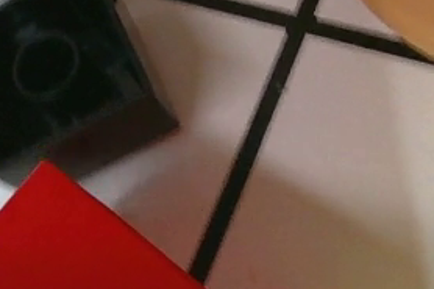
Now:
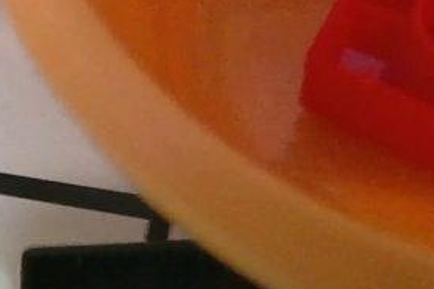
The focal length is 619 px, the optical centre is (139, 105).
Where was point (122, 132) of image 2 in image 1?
out of view
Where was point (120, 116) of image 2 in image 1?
out of view
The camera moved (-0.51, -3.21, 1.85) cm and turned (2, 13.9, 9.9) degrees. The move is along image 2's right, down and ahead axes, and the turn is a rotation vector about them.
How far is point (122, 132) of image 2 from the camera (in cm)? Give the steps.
Same point in image 1: out of view, so can't triangulate
Estimated depth ≈ 4.1 cm
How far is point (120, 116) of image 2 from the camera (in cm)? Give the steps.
Same point in image 1: out of view, so can't triangulate
Estimated depth ≈ 4.1 cm
